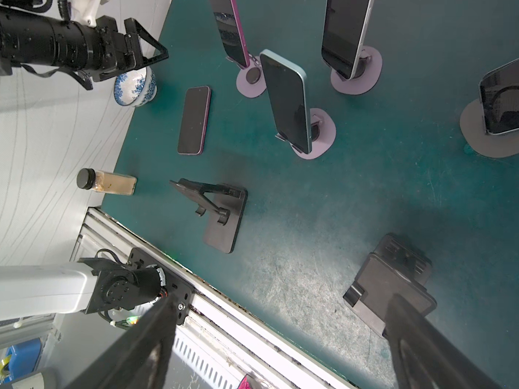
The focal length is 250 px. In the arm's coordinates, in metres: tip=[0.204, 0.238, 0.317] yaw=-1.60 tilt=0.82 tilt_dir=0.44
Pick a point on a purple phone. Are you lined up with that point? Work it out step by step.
Purple phone: at (228, 31)
Spot straight below the gripper: (369, 258)
Error right in the image ≈ -0.179 m
Error up in the image ≈ 0.332 m
Image right, in the arm's axes = (cos(yaw), sin(yaw)) = (cos(-1.60), sin(-1.60)) = (-0.029, -1.000)
Image up, in the arm's axes = (-sin(yaw), cos(yaw)) = (1.000, -0.029)
Move = error right · image right + error up · image up = -0.179 · (-0.029, -1.000) + 0.332 · (1.000, -0.029) = (0.337, 0.169) m
Goal = tip + move = (0.204, 0.238) + (0.337, 0.169) = (0.541, 0.407) m
Length of the move = √(0.337² + 0.169²) = 0.377 m
Lined up (within 0.02 m)? 0.377 ≥ 0.02, so no
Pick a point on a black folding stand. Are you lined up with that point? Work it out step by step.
Black folding stand: at (218, 240)
Spot straight below the gripper: (369, 258)
Error right in the image ≈ -0.272 m
Error up in the image ≈ 0.021 m
Image right, in the arm's axes = (cos(yaw), sin(yaw)) = (cos(-1.60), sin(-1.60)) = (-0.029, -1.000)
Image up, in the arm's axes = (-sin(yaw), cos(yaw)) = (1.000, -0.029)
Move = error right · image right + error up · image up = -0.272 · (-0.029, -1.000) + 0.021 · (1.000, -0.029) = (0.029, 0.271) m
Goal = tip + move = (0.204, 0.238) + (0.029, 0.271) = (0.233, 0.509) m
Length of the move = √(0.029² + 0.271²) = 0.273 m
Lined up (within 0.02 m)? 0.273 ≥ 0.02, so no
